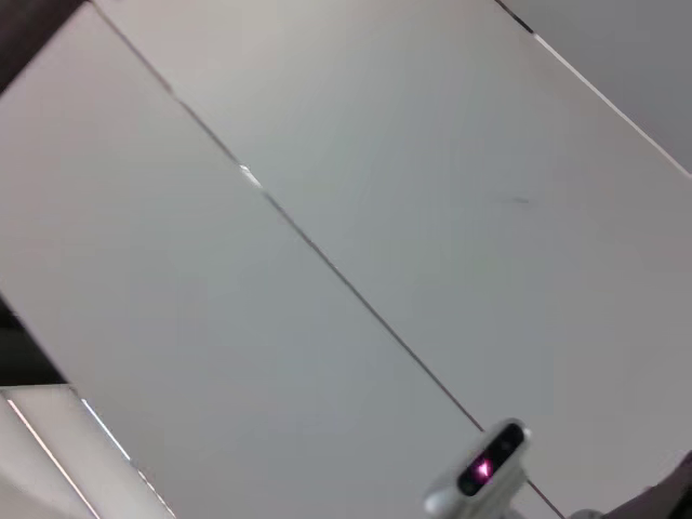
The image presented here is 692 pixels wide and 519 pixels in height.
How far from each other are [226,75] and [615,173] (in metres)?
0.524

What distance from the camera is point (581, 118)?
824mm

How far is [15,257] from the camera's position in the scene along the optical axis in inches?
35.90

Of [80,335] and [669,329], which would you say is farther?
[80,335]

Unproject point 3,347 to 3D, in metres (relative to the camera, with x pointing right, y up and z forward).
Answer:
(-0.683, -0.169, 1.294)

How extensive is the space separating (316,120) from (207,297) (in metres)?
0.277

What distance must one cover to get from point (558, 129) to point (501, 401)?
1.140ft

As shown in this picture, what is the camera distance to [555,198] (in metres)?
0.820

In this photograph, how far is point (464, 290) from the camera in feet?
2.707

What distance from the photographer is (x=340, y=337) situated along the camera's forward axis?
0.840 meters

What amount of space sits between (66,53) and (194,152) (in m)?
0.242

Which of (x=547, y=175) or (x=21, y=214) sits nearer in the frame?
(x=547, y=175)

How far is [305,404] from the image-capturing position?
83.6 centimetres

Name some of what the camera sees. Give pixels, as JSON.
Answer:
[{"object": "red light", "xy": [482, 469]}]

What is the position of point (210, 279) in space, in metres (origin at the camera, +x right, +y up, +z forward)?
(-0.190, -0.024, 0.871)

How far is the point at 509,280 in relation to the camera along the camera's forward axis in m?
0.819

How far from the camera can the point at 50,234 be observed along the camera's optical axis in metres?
0.908
